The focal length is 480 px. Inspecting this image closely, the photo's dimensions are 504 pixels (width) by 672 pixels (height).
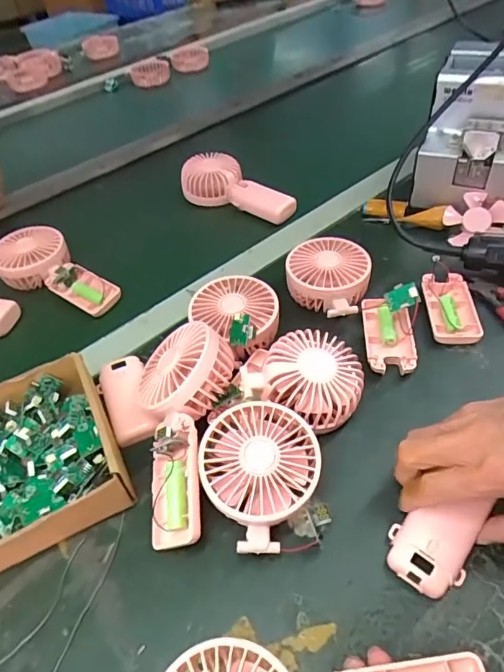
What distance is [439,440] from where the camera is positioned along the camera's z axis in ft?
1.064

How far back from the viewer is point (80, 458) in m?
0.384

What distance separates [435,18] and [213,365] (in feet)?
3.351

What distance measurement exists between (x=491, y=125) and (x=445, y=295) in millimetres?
211

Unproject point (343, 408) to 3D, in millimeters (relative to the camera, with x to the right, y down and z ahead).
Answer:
(77, 61, 401)

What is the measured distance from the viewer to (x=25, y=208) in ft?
2.424

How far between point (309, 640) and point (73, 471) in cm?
21.1

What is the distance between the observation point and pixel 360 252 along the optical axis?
0.505 m

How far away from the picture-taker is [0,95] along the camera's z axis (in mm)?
1058

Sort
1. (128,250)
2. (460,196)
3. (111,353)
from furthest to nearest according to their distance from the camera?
(128,250) > (460,196) > (111,353)

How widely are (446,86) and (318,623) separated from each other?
558 millimetres

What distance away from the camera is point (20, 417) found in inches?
16.23

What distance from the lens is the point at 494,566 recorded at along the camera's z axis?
1.079ft

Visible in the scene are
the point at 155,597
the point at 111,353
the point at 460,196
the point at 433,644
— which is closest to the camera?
the point at 433,644

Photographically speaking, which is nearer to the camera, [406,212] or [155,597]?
[155,597]

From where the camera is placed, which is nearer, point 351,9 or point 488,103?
point 488,103

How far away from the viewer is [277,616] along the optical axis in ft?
1.047

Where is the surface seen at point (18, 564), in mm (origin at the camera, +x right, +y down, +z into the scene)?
(-173, 169, 354)

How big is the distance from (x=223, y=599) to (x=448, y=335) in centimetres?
30.6

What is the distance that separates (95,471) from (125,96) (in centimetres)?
96.6

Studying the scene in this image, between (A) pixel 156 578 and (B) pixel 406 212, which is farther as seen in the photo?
(B) pixel 406 212

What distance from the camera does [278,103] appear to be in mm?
874

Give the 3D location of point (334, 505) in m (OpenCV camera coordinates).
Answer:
(0.065, 0.132, 0.372)
